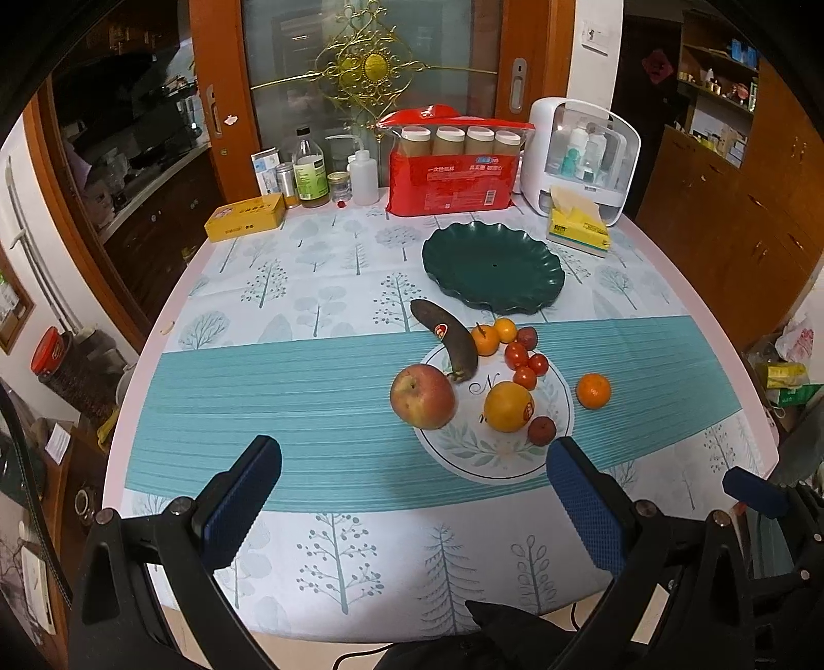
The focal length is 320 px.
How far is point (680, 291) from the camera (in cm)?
51.4
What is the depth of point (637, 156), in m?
0.491
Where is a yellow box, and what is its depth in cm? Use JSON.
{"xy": [261, 213], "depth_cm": 59.3}
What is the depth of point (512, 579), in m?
0.237
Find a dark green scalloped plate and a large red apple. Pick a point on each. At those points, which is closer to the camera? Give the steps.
Dark green scalloped plate: pixel (490, 266), depth ≈ 51.8 cm
Large red apple: pixel (422, 396), depth ≈ 30.7 cm
Compare the depths: 30.7 < 51.8
Answer: large red apple
